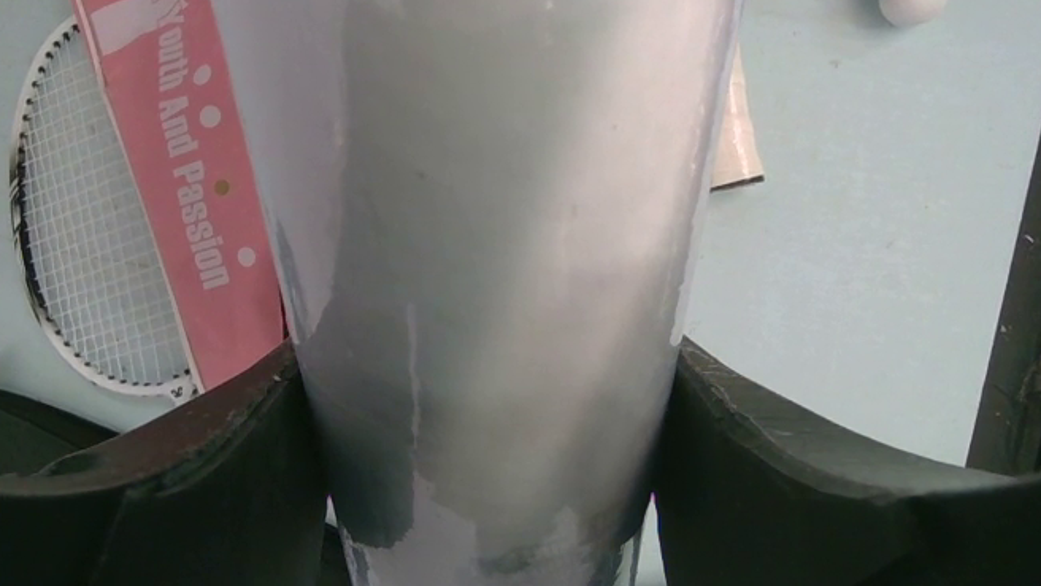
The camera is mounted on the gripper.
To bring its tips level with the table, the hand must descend 20 cm.
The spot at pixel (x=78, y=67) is 0 cm above the table.
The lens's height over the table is 34 cm.
